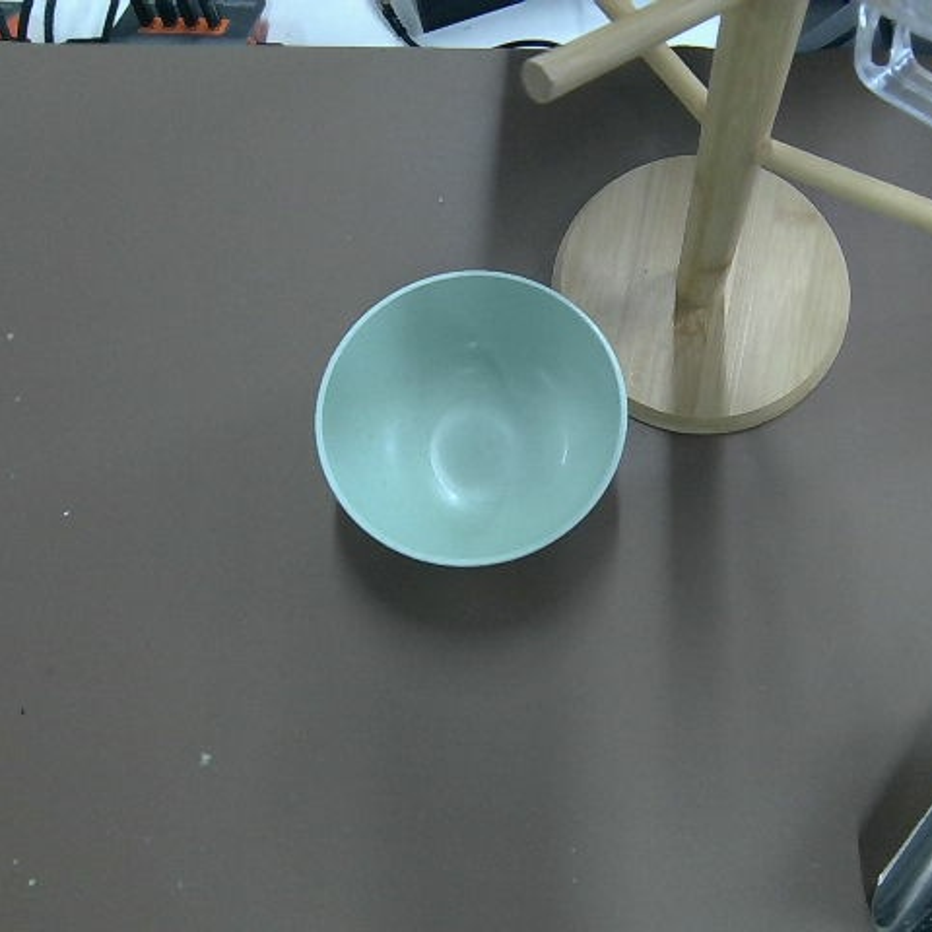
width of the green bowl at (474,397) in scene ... 5.3 inches
